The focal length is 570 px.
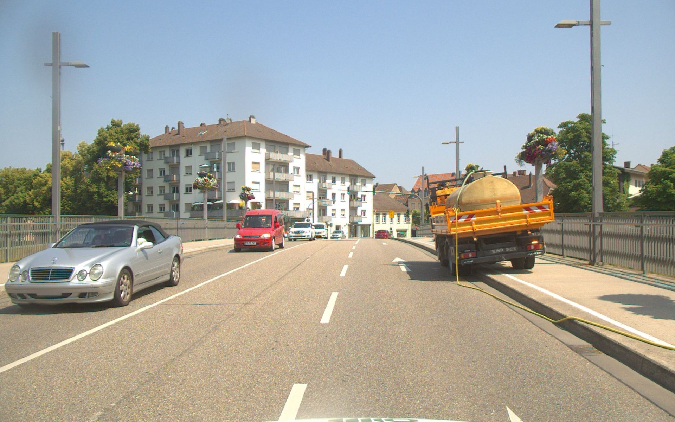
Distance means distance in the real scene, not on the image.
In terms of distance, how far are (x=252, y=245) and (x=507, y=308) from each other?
15.8 metres

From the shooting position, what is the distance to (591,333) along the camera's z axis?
6961 millimetres

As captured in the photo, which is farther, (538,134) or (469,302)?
(538,134)

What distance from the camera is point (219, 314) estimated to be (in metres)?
8.38

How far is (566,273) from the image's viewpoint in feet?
40.9

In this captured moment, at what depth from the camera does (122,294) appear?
944 cm

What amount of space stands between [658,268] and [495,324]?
5.93m

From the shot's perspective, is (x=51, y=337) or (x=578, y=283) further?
(x=578, y=283)

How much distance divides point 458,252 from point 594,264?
3.87m

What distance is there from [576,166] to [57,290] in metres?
55.9

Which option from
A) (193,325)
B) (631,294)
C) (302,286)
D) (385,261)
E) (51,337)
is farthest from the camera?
(385,261)

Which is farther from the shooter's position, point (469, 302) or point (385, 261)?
point (385, 261)

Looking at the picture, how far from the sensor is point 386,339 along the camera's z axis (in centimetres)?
680

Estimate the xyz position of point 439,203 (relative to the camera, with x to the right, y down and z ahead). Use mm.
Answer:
(2812, -102, 16526)

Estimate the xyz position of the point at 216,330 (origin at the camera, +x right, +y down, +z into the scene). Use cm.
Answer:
(-162, 149, 724)

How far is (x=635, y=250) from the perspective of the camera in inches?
500

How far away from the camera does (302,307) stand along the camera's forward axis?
9.09 metres

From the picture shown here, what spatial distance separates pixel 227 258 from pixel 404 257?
622cm

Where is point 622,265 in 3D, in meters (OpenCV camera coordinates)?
(6.81, 1.35, 13.86)

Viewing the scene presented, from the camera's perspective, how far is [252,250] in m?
24.1

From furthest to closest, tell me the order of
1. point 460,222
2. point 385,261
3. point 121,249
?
point 385,261 → point 460,222 → point 121,249

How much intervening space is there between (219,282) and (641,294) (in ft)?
27.2

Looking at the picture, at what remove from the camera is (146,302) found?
32.2ft
